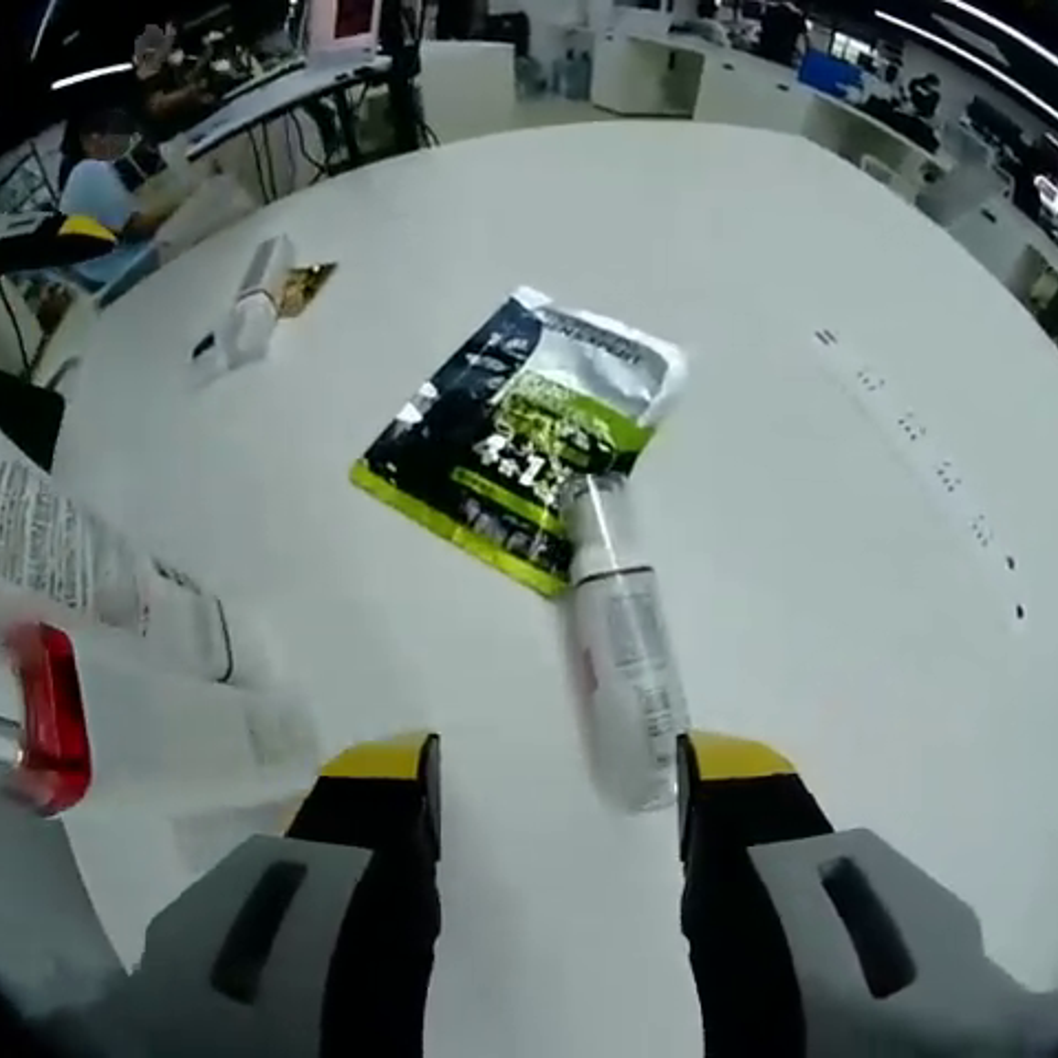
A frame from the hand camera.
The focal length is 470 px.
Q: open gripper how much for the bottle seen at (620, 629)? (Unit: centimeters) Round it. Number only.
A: 3
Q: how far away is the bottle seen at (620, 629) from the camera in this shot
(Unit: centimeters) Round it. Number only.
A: 15
